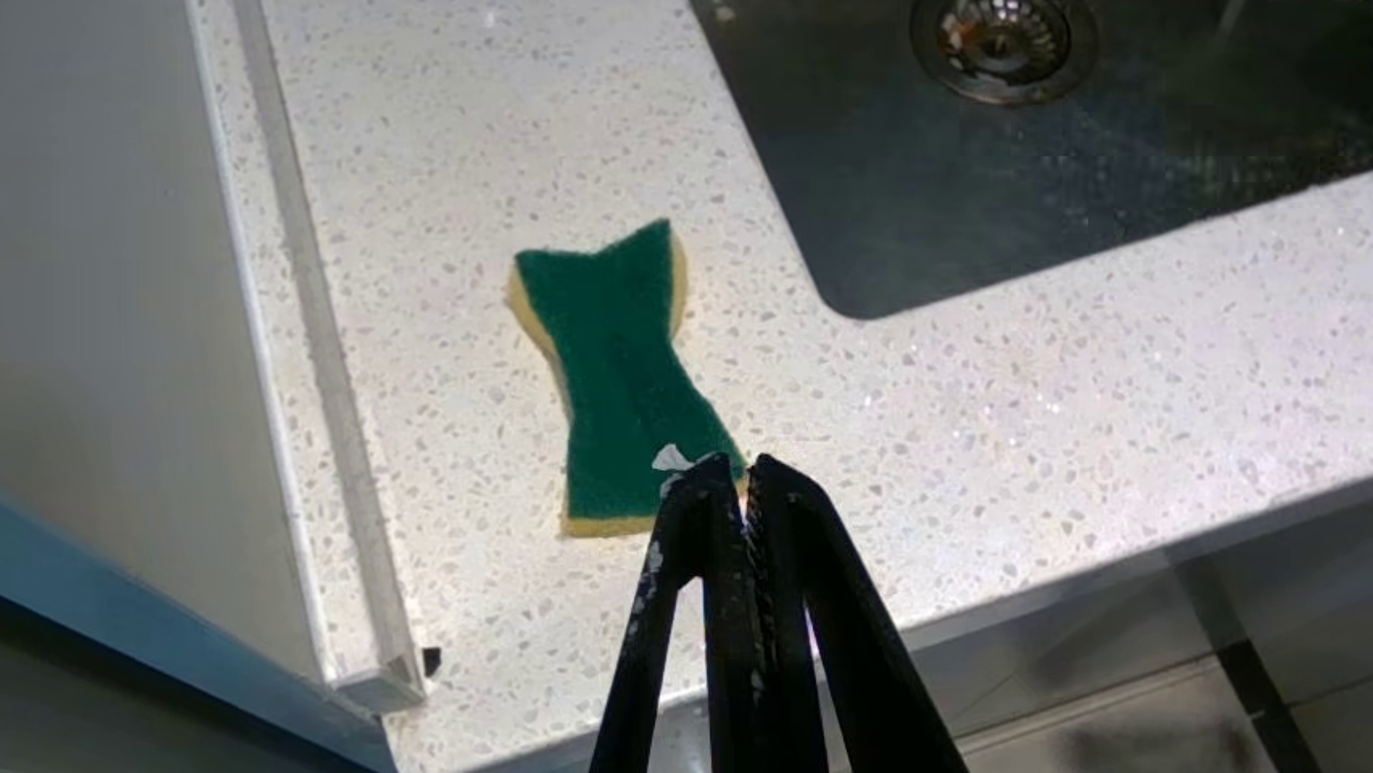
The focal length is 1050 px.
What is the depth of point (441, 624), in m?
0.313
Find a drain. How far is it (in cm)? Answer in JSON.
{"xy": [1005, 20], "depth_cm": 66.9}
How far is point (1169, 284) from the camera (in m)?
0.337
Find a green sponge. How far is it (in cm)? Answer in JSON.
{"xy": [596, 301], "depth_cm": 34.0}
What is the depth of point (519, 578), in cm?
31.6
